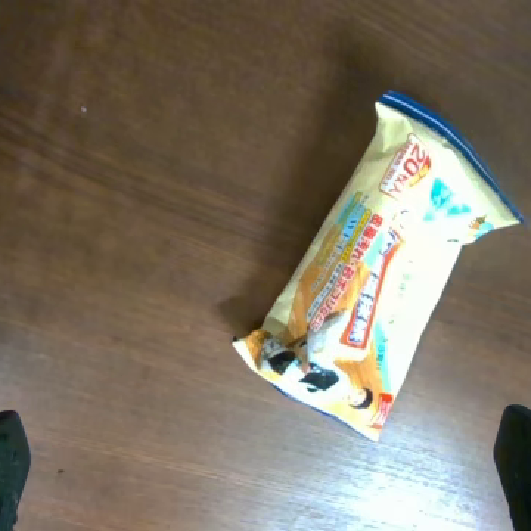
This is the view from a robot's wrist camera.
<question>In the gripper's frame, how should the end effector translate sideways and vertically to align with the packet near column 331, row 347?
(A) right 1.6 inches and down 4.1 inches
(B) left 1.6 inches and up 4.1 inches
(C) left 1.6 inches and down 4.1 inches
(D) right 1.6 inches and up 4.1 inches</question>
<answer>A</answer>
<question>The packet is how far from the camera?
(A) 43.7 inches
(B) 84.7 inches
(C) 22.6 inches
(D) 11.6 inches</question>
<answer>D</answer>
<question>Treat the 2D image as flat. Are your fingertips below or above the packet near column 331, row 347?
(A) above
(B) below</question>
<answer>B</answer>
